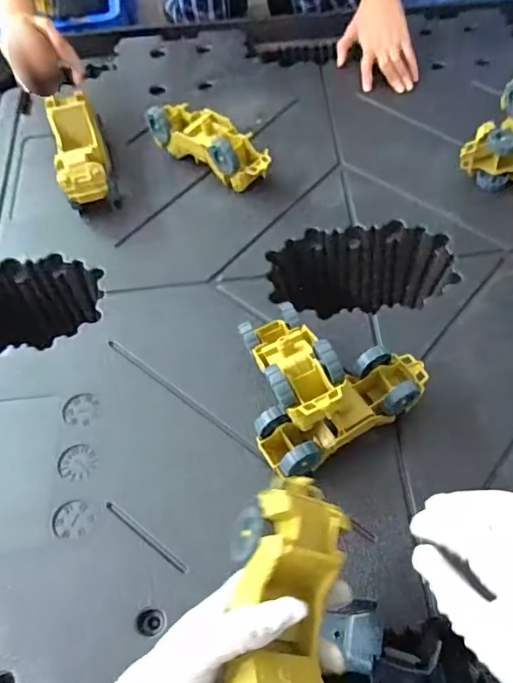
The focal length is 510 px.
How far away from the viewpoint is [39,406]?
57.0cm

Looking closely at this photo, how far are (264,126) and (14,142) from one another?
341 mm

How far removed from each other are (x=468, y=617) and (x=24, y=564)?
1.309ft

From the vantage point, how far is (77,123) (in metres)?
0.744

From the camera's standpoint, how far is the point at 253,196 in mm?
708

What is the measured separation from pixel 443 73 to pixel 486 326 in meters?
0.440

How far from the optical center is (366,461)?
0.480 metres

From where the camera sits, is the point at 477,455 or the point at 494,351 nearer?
the point at 477,455

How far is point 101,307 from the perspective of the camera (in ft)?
2.094

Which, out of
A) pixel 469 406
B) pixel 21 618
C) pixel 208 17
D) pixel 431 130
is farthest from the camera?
pixel 208 17

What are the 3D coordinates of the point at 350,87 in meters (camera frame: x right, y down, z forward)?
(0.145, -0.356, 0.808)

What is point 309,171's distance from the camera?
0.721 m

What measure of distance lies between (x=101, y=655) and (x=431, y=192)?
64.8 centimetres

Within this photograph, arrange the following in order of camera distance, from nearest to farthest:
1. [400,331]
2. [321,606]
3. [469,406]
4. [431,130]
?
[321,606]
[469,406]
[400,331]
[431,130]

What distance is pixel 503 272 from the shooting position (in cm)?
59.0

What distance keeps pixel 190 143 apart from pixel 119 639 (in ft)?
1.885

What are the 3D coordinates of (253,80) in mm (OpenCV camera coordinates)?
(6, -366, 836)

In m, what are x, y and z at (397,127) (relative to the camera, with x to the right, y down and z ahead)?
(0.204, -0.292, 0.763)

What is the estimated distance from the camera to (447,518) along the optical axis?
0.940ft

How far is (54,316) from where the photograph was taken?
2.377 feet

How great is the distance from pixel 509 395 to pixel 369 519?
0.203m

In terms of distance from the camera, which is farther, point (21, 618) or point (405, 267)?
point (405, 267)
